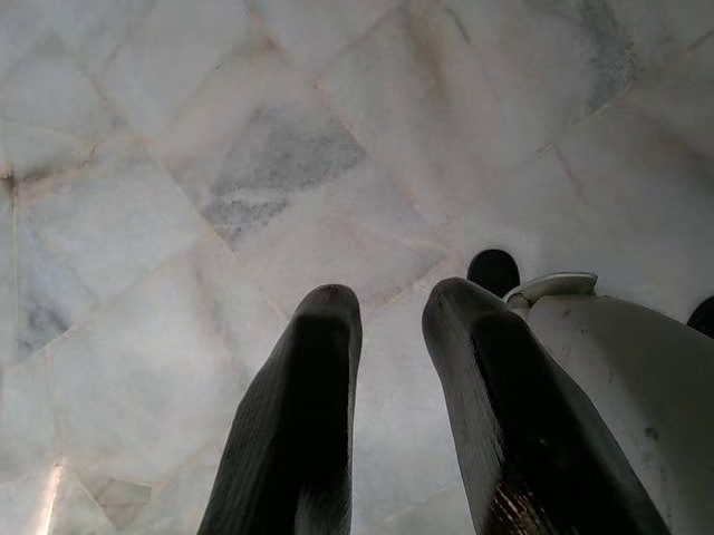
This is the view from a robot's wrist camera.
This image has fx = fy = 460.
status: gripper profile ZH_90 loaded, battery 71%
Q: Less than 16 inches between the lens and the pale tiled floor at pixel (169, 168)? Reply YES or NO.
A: NO
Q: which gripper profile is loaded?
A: ZH_90
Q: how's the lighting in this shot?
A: dim, with the gripper in shadow
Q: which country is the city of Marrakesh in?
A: Marrakesh is in Morocco.
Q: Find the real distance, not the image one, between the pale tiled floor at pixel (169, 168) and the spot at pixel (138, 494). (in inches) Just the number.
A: 21.5
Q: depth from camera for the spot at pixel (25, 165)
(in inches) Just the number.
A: 30.0
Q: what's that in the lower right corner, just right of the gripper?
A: a pale, smooth, rounded object
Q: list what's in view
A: Two dark gripper fingers, a marble-look tiled floor, and a pale rounded object with dark rounded parts beside it.
